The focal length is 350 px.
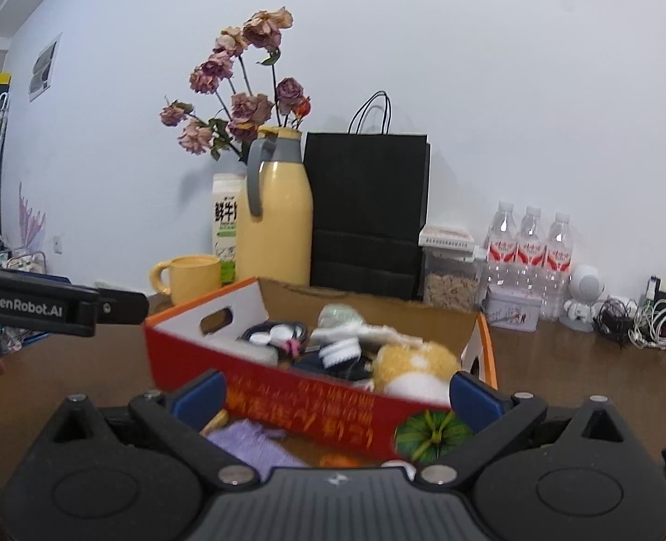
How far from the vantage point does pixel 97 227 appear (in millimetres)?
1123

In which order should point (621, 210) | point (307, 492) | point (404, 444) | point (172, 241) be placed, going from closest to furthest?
point (307, 492)
point (404, 444)
point (621, 210)
point (172, 241)

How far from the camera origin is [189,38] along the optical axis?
0.837 m

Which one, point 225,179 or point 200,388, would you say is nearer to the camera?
point 200,388

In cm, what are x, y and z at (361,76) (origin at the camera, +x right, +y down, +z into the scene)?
(6.3, -44.9, 70.6)

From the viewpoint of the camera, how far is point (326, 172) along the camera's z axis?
0.679 meters

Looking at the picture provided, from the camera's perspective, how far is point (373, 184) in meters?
0.640

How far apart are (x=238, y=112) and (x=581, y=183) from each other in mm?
715

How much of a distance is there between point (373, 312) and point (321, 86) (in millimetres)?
576

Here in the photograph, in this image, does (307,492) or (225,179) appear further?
(225,179)

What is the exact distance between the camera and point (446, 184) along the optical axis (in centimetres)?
69.2

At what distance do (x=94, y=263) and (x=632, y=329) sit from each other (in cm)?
173.4

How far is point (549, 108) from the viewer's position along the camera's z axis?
57.6 cm

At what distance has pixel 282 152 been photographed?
0.565 meters

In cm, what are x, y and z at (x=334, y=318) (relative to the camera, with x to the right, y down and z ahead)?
(0.2, 5.9, 42.4)

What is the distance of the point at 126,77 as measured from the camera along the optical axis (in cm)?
95.4

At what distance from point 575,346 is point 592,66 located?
0.623m
